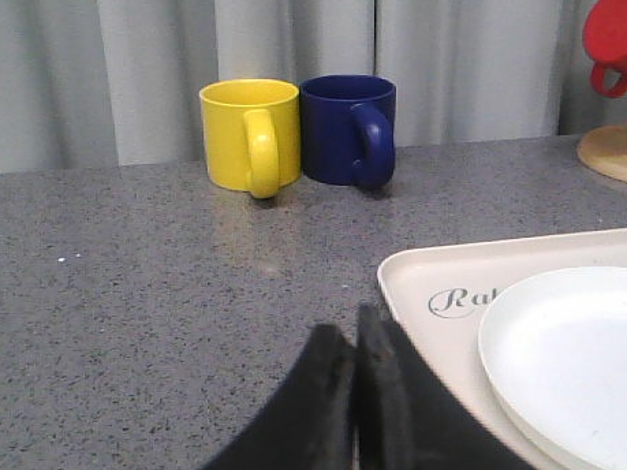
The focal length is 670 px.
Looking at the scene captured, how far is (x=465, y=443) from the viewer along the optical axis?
78mm

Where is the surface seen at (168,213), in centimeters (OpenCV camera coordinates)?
(-12.1, -1.8, 57.1)

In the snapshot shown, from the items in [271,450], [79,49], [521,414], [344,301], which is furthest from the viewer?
[79,49]

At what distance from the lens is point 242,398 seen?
36.3 centimetres

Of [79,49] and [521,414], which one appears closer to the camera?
[521,414]

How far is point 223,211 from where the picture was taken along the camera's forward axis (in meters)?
0.57

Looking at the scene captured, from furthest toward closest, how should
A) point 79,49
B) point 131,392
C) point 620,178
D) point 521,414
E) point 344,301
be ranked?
point 79,49, point 620,178, point 344,301, point 131,392, point 521,414

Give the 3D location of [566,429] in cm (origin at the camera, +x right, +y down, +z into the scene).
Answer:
(12.5, 9.6, 33.0)

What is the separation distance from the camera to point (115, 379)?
1.255 feet

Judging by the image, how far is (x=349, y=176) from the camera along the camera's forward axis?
607 millimetres

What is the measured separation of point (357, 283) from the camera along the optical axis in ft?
1.52

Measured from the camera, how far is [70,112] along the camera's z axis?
677 millimetres

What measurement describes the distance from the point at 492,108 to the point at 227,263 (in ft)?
1.17

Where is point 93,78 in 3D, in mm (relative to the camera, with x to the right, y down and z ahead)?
(-211, -151, 658)

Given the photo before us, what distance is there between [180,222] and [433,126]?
0.980ft

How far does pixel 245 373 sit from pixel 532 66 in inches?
18.28

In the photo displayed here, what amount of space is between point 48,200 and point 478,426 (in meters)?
0.58

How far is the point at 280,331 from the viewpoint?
0.42 metres

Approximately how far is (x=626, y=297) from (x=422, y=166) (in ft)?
0.90

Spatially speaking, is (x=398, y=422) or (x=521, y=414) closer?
(x=398, y=422)

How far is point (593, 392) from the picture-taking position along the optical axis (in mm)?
352

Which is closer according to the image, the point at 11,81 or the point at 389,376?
the point at 389,376

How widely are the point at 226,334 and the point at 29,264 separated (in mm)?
179
